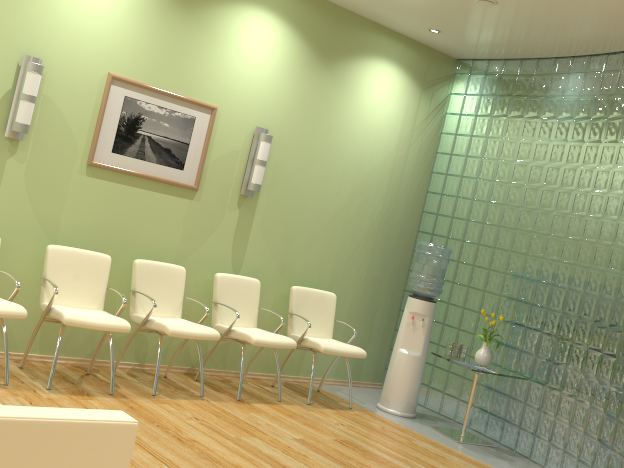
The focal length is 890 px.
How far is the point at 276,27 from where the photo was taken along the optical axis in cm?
733

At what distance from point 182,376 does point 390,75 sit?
336 cm

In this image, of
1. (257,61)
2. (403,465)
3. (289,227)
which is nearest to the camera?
(403,465)

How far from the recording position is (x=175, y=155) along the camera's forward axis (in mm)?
6898

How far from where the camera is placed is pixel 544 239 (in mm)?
7571

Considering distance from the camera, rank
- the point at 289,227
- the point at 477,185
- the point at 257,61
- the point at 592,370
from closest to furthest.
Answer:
the point at 592,370
the point at 257,61
the point at 289,227
the point at 477,185

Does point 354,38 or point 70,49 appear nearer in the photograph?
point 70,49

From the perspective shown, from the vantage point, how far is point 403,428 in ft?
23.7

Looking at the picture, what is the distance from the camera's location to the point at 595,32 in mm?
6804

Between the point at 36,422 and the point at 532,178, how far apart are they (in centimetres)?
607

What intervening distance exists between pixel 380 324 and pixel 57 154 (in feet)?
12.4

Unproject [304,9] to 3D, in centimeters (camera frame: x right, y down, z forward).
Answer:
(-6, -191, 749)

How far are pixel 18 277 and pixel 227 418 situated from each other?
5.85ft

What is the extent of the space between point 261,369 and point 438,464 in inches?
81.0

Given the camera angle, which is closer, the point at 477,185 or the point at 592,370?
the point at 592,370

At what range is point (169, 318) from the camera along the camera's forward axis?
6.82 meters

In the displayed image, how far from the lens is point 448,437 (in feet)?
24.0

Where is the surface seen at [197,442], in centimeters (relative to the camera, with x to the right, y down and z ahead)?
(-69, 126, 537)

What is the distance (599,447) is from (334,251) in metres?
2.86

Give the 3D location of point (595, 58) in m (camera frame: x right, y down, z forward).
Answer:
(2.36, -1.47, 7.46)

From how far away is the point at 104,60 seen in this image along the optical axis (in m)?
6.38

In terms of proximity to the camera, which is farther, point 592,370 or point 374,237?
point 374,237

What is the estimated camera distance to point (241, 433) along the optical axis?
5.83m
